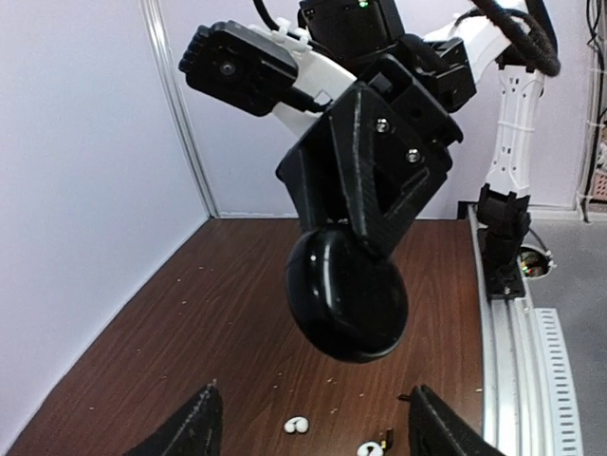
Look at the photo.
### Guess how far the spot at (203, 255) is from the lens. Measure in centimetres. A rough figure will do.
74 cm

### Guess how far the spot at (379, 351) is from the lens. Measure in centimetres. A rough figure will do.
9 cm

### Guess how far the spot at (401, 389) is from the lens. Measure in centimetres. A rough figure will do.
37 cm

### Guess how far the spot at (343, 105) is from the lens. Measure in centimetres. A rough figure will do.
14 cm

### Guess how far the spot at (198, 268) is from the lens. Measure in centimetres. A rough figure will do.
70 cm

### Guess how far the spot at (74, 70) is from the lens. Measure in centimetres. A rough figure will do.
49 cm

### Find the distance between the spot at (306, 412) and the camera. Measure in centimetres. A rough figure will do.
37 cm

